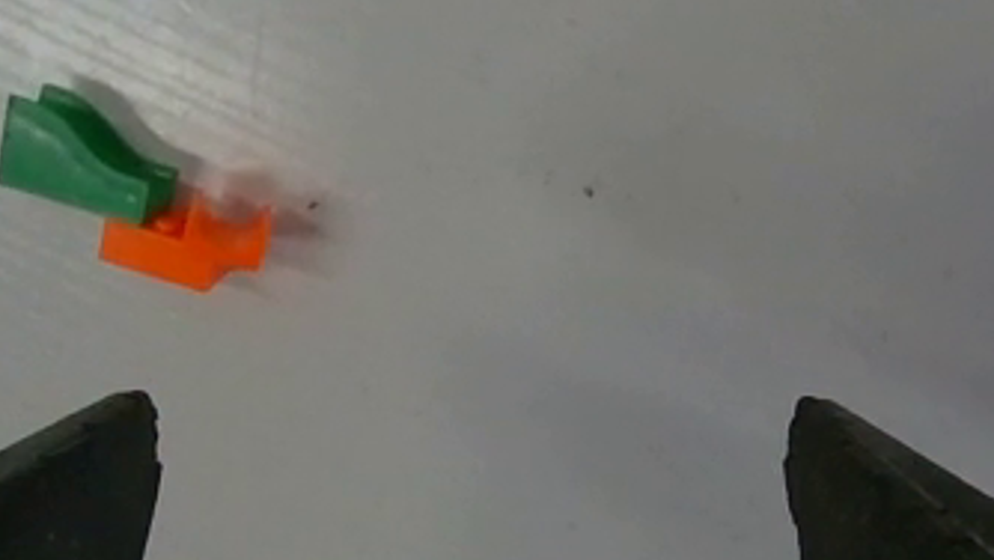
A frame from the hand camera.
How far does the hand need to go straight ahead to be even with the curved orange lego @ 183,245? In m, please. approx. 0.074m
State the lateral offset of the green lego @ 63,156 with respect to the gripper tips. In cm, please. left by 8.5cm
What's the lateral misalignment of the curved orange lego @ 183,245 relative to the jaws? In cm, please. left by 6.1cm
